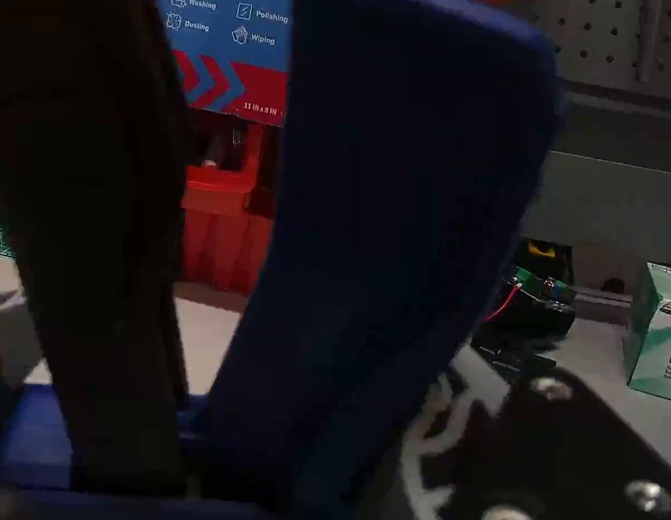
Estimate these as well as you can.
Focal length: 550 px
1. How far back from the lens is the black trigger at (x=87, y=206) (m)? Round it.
0.06 metres
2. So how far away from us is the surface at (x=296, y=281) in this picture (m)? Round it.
0.07 metres
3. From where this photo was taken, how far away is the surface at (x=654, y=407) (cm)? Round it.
44 centimetres
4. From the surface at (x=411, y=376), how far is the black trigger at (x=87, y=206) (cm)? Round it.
4 centimetres
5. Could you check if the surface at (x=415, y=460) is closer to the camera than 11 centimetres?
yep
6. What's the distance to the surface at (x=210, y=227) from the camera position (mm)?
451 millimetres
